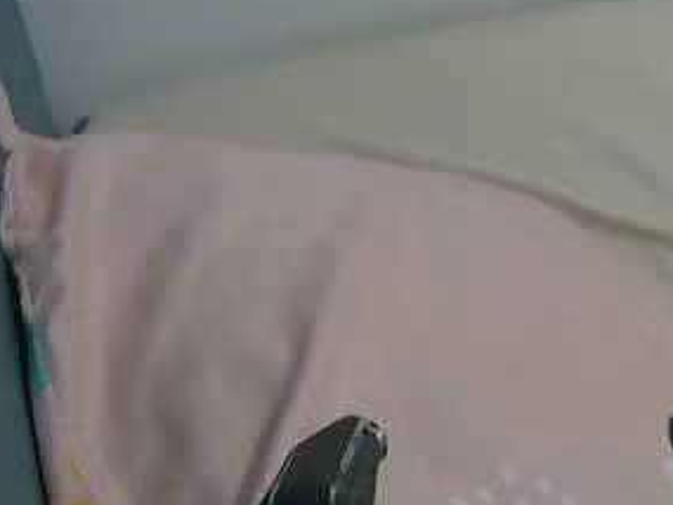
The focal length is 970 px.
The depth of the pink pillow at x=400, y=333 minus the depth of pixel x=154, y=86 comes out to -501mm.
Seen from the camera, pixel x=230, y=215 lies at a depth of 455mm.
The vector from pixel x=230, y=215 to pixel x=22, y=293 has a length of 94mm.
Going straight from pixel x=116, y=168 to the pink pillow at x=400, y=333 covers 165mm.
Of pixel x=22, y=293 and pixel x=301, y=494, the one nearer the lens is pixel x=301, y=494.
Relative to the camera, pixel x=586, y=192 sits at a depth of 733mm.
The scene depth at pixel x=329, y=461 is 97mm.
